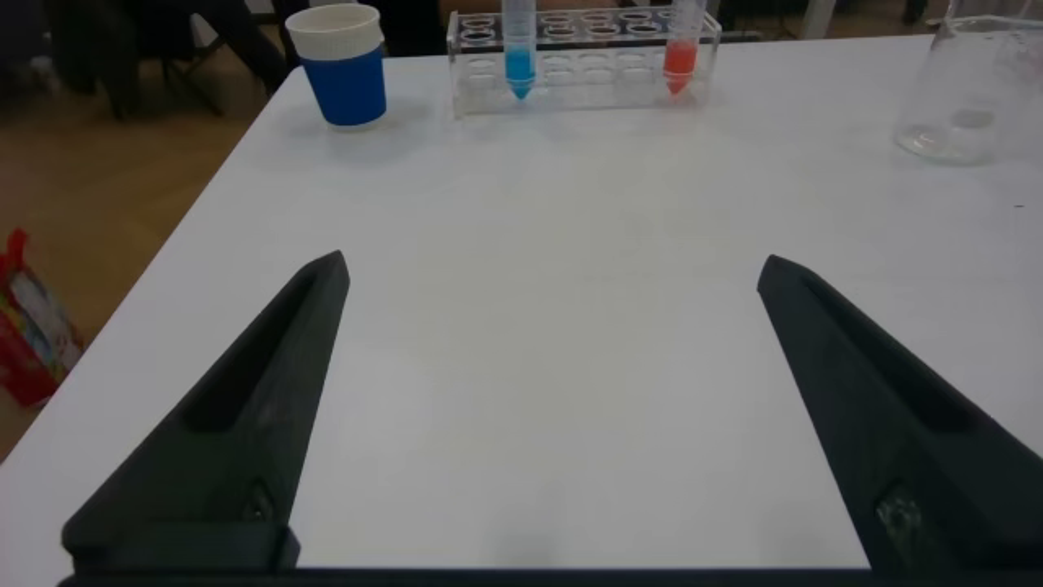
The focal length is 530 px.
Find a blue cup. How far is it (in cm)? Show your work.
Location: (334, 31)
Opposite edges: (306, 72), (382, 60)
Span in pixels = sqrt((382 - 306)^2 + (72 - 60)^2) = 77 px
Actual span: about 6.3 cm
Depth = focal length * actual span / span in pixels = 530 * 6.3 / 77 = 43.4 cm
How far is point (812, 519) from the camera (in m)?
0.215
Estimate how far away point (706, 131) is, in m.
0.462
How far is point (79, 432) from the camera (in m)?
0.254
